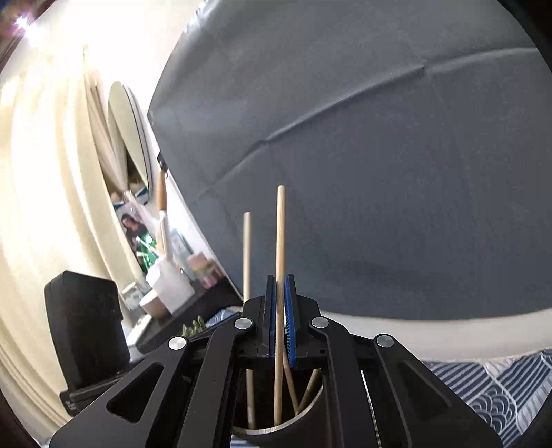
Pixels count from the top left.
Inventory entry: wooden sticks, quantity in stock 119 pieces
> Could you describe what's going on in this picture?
Dark gripper parts reach up from the bottom of the view, in front of a black container with several thin sticks standing in it. Behind them is a big dark grey panel, with a patterned blue and white fabric at the lower right. On the left there is a cream curtain and some assorted items on a dark surface.
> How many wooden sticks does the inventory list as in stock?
The inventory lists 119 pieces in stock.
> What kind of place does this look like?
It looks like an indoor space with a pale curtain on the left and a large dark grey panel behind the sticks.
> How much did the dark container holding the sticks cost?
I can't tell from the photo what the container cost.
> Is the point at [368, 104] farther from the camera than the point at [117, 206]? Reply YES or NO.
NO
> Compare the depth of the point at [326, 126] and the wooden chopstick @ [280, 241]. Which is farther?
The more distant is the point at [326, 126].
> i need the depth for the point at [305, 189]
About 261 millimeters.
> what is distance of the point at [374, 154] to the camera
It's roughly 181 millimeters from the lens.
